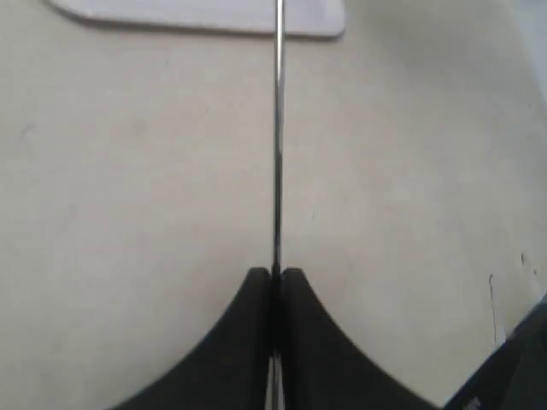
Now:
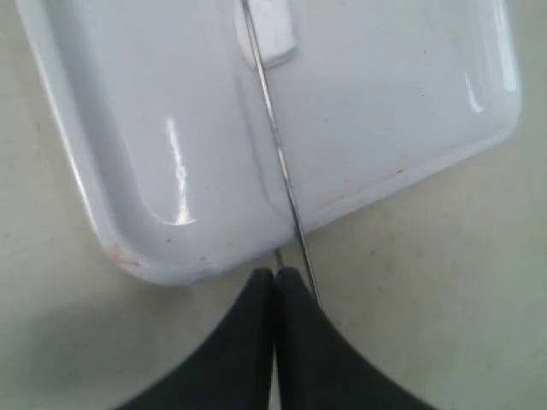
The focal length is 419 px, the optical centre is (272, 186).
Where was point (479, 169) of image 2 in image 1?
[318, 61]
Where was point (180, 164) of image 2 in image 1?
out of view
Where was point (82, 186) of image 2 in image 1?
out of view
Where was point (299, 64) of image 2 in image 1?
out of view
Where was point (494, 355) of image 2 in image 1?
[347, 192]
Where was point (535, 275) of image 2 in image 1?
[379, 151]
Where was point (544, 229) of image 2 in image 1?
[383, 122]
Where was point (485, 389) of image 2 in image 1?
[342, 213]
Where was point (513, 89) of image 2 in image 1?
[335, 12]
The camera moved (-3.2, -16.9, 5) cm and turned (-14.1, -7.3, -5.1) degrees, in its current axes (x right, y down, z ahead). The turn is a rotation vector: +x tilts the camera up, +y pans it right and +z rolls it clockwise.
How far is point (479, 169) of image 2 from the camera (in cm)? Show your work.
Same point in image 1: (318, 61)
Lens distortion: small
With the camera's turn undone = (318, 61) rotated by (14.1, 7.3, 5.1) degrees = (400, -60)
Disparity in y = -60 - 169 = -229 px
Pixels from centre = -60 - 186 = -246 px
Depth = (focal length * move down - pixels from centre * move ahead) / disparity = (419 * (-16.9) - (-246) * 5) / (-229) = (-7081.1 - (-1230)) / (-229) = -5851.1 / (-229) = 25.6 cm
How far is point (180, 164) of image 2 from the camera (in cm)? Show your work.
Same point in image 1: out of view, so can't triangulate
Depth by eye ≈ 14.8 cm
